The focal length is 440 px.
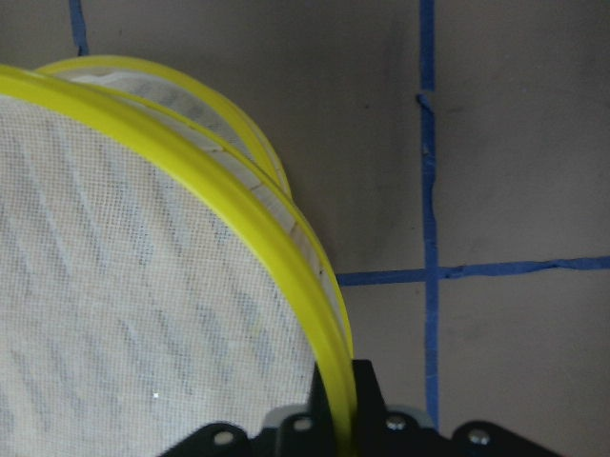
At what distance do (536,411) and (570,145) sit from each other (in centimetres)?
21.0

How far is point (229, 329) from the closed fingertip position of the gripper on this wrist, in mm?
45

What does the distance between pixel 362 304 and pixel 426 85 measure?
0.167m

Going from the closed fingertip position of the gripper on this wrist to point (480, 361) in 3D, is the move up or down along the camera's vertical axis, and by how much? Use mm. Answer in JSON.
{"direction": "down", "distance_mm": 46}

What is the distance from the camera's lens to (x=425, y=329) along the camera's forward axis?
1.126ft

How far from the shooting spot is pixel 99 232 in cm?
15.6

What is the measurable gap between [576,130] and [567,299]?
0.411ft

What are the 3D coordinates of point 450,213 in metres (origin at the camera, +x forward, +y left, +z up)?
(0.326, -0.105, 0.011)

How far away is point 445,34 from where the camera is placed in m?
0.303

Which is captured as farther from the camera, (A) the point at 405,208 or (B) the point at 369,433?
(A) the point at 405,208

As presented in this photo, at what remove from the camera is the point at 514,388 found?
35.0 centimetres

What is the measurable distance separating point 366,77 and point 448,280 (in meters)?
0.161

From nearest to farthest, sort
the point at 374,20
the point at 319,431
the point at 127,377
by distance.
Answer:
1. the point at 319,431
2. the point at 127,377
3. the point at 374,20

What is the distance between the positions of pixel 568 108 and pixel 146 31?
0.985 ft

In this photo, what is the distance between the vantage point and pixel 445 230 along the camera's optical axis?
1.078ft

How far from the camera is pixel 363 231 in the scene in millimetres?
330

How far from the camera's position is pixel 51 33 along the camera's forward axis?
0.310 m

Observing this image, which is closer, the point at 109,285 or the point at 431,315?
the point at 109,285

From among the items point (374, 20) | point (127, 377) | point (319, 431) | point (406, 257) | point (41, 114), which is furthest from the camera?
point (406, 257)

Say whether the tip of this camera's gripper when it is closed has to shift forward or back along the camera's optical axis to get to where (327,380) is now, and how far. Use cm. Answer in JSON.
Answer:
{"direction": "back", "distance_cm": 3.5}

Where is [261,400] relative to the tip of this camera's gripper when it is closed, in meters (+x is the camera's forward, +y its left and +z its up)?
(0.004, 0.029, -0.006)

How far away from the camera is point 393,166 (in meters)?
0.321

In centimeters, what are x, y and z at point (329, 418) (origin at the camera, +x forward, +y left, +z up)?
(12.1, -0.6, -5.2)

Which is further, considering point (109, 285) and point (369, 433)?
point (109, 285)

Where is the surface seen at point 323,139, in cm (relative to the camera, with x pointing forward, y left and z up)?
(31.9, -1.2, 6.4)

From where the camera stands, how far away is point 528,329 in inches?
13.42

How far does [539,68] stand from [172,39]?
0.840 feet
